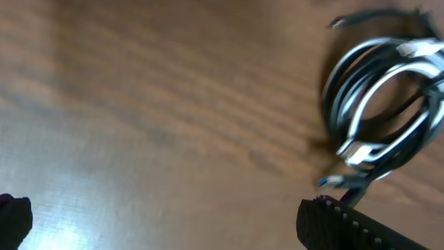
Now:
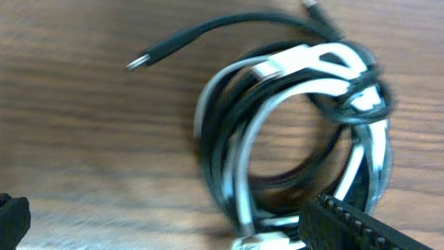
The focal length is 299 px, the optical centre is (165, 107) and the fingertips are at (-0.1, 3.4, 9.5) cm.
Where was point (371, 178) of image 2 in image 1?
[426, 134]
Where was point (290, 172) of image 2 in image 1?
[372, 115]
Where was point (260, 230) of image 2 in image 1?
[357, 141]
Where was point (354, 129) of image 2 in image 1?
[428, 100]
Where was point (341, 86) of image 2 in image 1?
[435, 72]
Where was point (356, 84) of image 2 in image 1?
out of view
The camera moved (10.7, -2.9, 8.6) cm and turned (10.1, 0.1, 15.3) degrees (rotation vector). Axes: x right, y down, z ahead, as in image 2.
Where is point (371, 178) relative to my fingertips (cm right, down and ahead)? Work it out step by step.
Match in image 1: (426, 134)
Lens distortion: small
Corrected for the turn = (426, 134) rotated by (-10.1, -0.1, -15.3) degrees = (433, 116)
Disparity in x = 433 - 371 = 62 px
Pixels from centre = 433 - 165 = 268 px
Depth = (focal length * move right - pixels from centre * move ahead) / disparity = (299 * 10.7 - 268 * 8.6) / 62 = (3199.3 - 2304.8) / 62 = 894.5 / 62 = 14.4 cm
Right of the camera = (x - centre x) * depth / focal length = (371 - 165) * 14.4 / 299 = 9.9 cm
Down from the camera = (y - centre y) * depth / focal length = (178 - 107) * 14.4 / 299 = 3.4 cm
Offset = (right, down, depth) - fingertips = (9.9, 3.4, 14.4) - (-0.1, 3.4, 9.5) = (10.0, 0.0, 4.9) cm
Between the fingers? no
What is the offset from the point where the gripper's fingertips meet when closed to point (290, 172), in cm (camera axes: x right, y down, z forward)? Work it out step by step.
Match in image 1: (372, 115)
Lens distortion: small
Corrected for the turn = (372, 115) rotated by (-10.1, -0.1, -15.3) degrees = (374, 112)
Disparity in x = 374 - 290 = 84 px
Pixels from centre = 374 - 165 = 209 px
Depth = (focal length * move right - pixels from centre * move ahead) / disparity = (299 * 10.7 - 209 * 8.6) / 84 = (3199.3 - 1797.4) / 84 = 1401.9 / 84 = 16.7 cm
Right of the camera = (x - centre x) * depth / focal length = (290 - 165) * 16.7 / 299 = 7.0 cm
Down from the camera = (y - centre y) * depth / focal length = (172 - 107) * 16.7 / 299 = 3.6 cm
Offset = (right, down, depth) - fingertips = (7.0, 3.6, 16.7) - (-0.1, 3.4, 9.5) = (7.1, 0.2, 7.2) cm
Between the fingers? no
